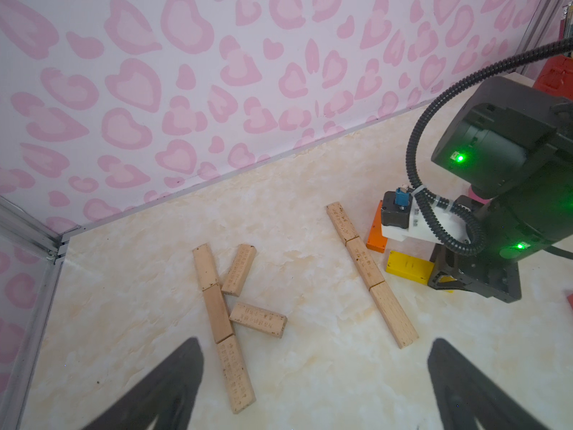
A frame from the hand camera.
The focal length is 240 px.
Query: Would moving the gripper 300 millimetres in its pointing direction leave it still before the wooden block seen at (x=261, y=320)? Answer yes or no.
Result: no
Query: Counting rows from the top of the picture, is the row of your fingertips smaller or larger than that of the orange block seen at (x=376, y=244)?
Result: larger
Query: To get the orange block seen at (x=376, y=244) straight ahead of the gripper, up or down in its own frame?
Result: down
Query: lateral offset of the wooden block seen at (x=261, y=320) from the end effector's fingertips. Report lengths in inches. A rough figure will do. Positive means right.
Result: -3
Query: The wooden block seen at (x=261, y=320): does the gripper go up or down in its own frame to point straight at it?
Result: down
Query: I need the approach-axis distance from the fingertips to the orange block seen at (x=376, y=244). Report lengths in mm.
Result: 249
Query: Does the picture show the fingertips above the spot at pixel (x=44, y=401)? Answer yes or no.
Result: yes
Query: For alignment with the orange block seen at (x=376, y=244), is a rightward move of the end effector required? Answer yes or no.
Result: yes
